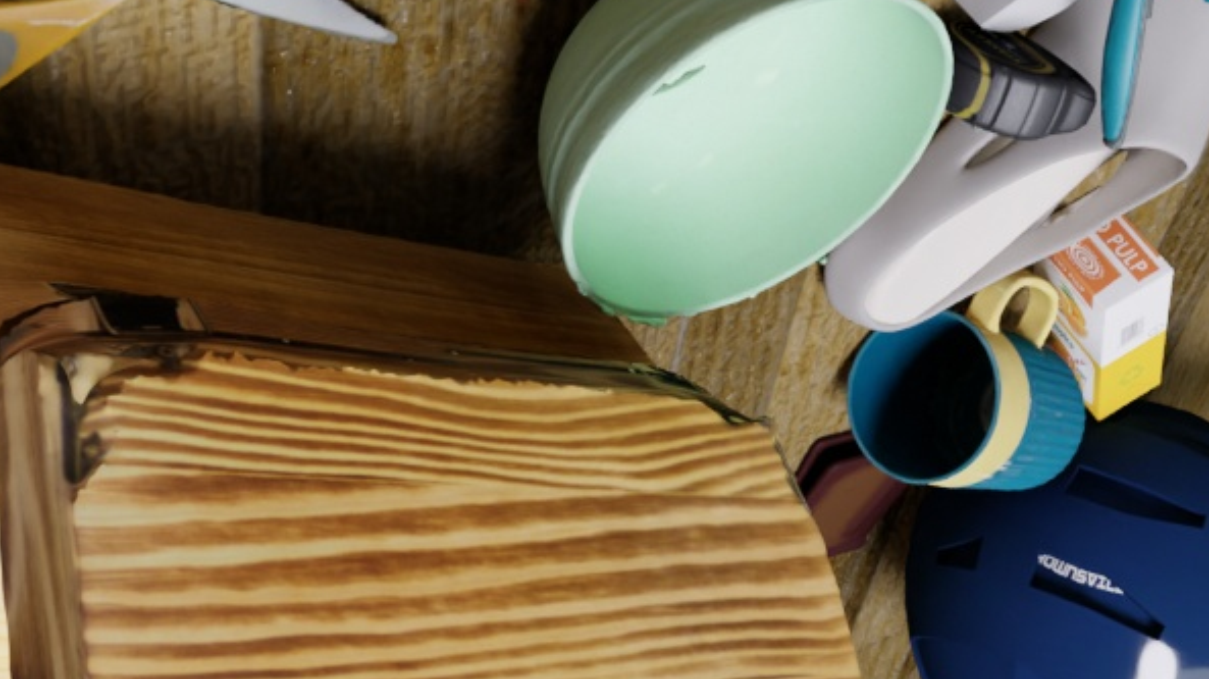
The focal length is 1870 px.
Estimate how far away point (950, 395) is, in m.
0.88
